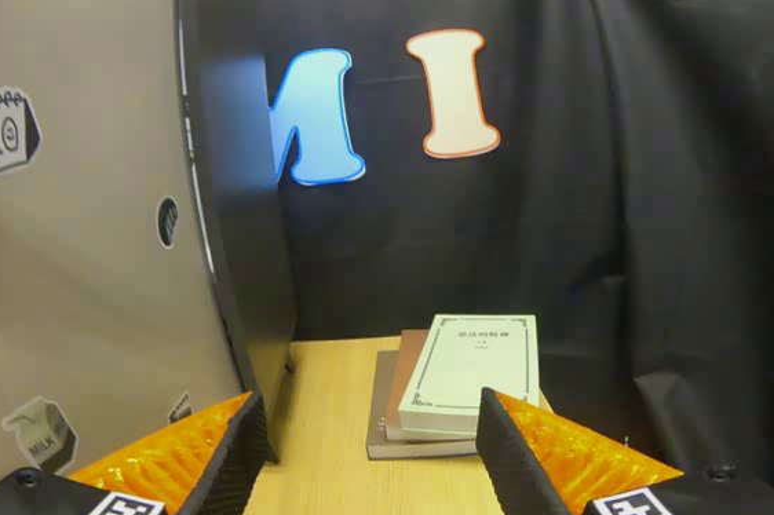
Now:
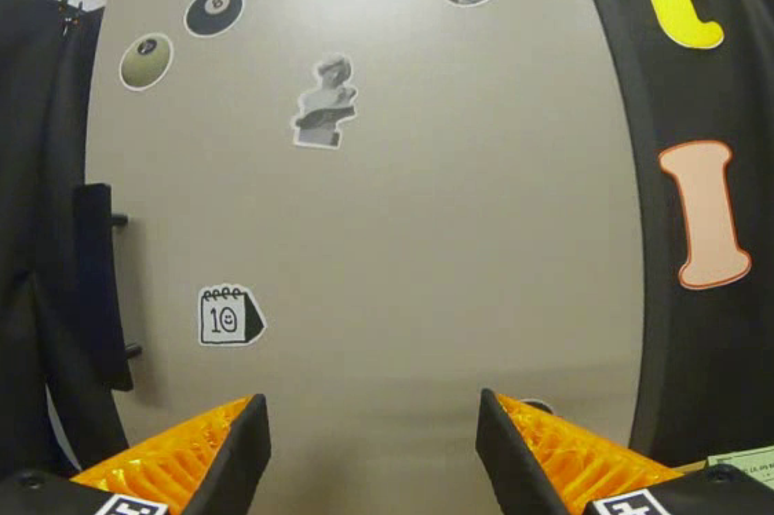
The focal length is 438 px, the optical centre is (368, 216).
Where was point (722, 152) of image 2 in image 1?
[474, 40]
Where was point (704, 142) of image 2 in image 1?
[457, 31]
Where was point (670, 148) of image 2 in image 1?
[418, 34]
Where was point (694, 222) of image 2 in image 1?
[439, 98]
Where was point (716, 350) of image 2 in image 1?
[480, 226]
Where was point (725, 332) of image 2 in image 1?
[487, 209]
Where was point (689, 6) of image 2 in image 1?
out of view
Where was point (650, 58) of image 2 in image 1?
out of view
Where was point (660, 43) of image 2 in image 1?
out of view
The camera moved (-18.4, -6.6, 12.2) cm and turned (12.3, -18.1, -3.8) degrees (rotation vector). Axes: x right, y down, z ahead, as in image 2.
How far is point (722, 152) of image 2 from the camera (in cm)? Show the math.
Match in image 1: (474, 40)
Lens distortion: too large to triangulate
Estimated depth: about 62.4 cm
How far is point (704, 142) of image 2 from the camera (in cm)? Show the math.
Match in image 1: (457, 31)
Lens distortion: too large to triangulate
Estimated depth: about 63.9 cm
